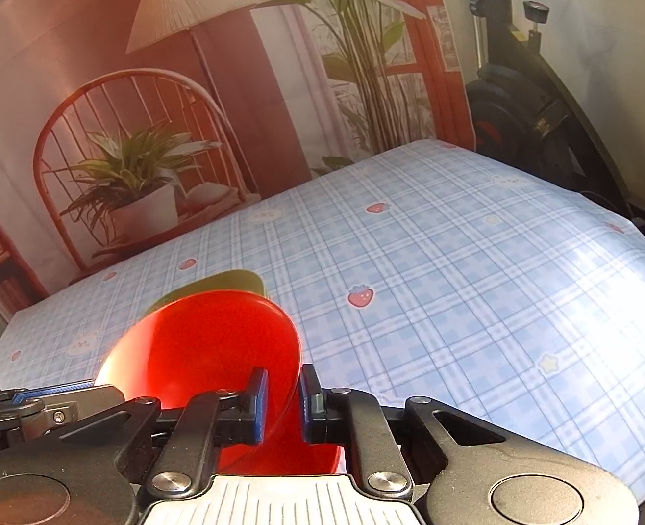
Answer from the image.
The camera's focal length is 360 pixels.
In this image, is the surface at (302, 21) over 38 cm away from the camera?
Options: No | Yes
Yes
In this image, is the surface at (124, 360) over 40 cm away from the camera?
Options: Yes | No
No
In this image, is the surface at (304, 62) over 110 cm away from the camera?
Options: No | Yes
No
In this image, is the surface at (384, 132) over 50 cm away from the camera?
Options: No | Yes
Yes
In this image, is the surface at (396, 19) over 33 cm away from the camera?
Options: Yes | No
Yes
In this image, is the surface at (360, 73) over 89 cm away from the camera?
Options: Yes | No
No
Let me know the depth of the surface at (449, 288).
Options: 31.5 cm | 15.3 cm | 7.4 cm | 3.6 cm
31.5 cm
